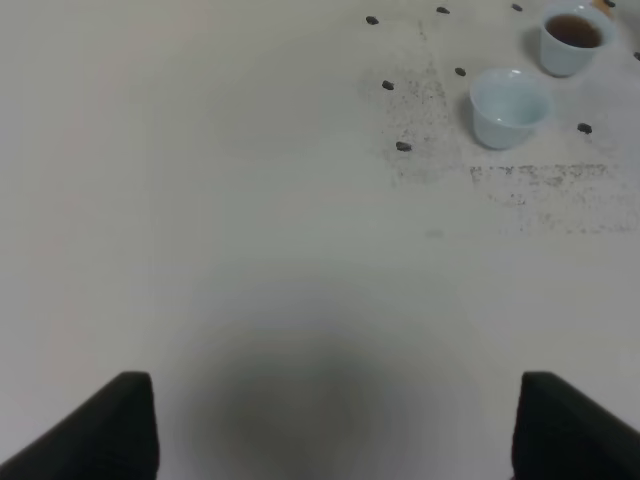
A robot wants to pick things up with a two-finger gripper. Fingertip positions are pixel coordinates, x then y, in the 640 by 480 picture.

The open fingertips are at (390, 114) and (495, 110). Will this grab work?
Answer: No

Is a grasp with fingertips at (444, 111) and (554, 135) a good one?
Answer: Yes

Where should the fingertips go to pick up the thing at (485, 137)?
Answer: [[446, 108], [553, 147]]

